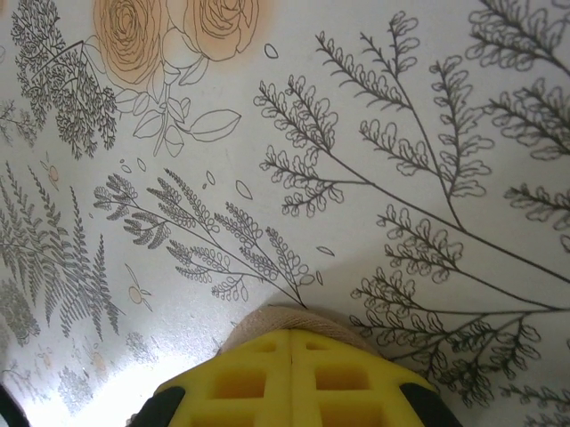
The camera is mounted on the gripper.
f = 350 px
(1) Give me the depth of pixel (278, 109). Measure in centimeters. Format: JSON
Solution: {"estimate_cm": 8.7}
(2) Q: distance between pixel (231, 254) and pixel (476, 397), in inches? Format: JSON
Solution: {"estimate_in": 2.9}
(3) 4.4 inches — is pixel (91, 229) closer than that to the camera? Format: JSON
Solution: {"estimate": false}
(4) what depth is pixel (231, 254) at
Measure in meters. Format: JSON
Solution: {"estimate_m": 0.108}
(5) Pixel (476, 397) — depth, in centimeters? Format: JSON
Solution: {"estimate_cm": 7.5}
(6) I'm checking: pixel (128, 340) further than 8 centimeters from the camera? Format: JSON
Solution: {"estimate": true}
